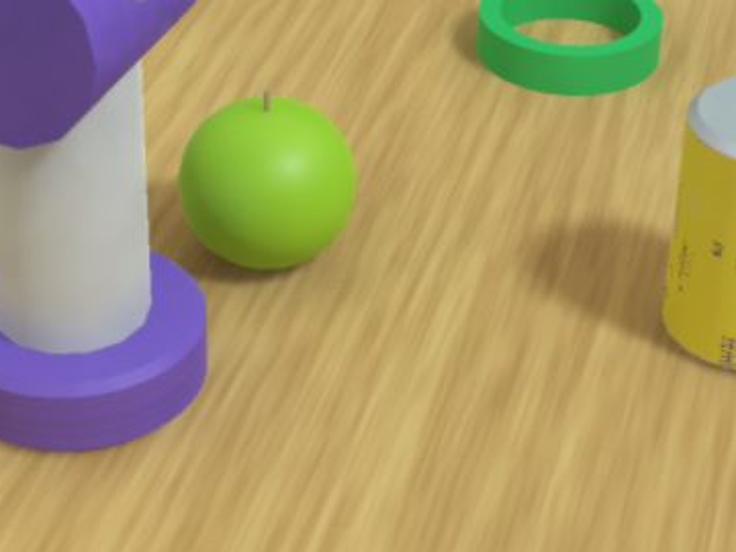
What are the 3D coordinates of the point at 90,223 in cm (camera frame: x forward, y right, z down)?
(80.5, -10.8, -2.0)

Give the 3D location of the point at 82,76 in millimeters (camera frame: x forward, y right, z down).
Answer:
(737, -102, -71)

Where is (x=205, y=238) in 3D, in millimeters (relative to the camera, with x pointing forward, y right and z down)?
(928, -73, -17)

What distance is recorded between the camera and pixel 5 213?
806 mm

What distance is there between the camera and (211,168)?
910mm

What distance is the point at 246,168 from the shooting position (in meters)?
0.904

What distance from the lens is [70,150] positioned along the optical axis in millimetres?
783

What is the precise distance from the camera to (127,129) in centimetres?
79.7

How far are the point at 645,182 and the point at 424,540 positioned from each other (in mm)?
287

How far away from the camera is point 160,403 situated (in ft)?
2.764

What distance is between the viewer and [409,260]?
960 millimetres

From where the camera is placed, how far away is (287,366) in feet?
2.923

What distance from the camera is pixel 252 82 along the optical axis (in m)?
1.094
